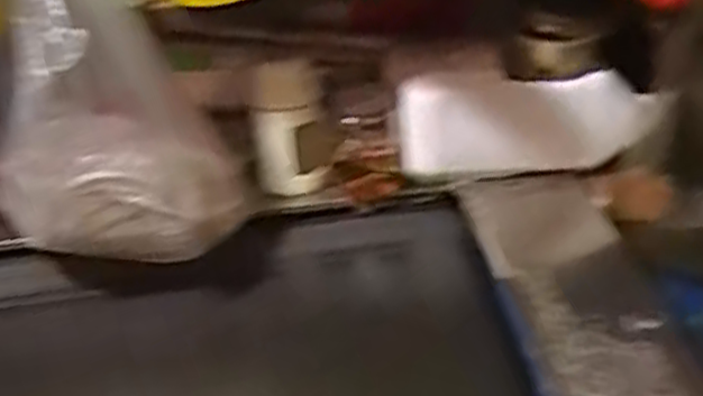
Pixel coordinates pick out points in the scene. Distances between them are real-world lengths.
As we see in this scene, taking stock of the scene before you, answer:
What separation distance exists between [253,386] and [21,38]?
362 mm

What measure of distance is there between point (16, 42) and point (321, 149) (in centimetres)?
36.7

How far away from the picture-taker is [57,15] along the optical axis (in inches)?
28.22

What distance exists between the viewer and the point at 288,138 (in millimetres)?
981

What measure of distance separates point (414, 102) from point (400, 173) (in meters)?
0.087

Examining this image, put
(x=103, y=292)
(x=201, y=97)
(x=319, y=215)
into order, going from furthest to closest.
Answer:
(x=201, y=97)
(x=319, y=215)
(x=103, y=292)

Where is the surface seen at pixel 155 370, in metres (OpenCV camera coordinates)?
(-0.183, 0.161, 0.809)

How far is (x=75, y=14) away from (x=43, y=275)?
0.302 m

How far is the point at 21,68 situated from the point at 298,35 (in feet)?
1.131

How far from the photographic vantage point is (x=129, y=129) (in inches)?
30.97

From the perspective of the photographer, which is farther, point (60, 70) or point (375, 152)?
point (375, 152)

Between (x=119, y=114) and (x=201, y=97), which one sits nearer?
(x=119, y=114)

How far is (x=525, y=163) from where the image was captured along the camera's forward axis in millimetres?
981

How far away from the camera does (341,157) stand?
3.165 ft

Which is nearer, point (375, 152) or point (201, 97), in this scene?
point (375, 152)

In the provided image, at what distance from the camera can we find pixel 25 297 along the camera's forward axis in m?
0.876

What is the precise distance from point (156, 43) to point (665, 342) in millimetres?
585

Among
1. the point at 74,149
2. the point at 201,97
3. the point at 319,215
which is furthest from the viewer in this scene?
the point at 201,97

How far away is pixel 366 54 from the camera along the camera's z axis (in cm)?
107.7

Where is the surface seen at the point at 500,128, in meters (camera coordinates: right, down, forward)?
(0.169, -0.079, 0.972)

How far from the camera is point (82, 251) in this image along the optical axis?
841 millimetres

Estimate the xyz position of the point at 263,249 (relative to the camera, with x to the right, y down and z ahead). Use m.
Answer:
(-0.092, 0.054, 0.904)

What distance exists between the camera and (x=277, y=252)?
35.55 inches
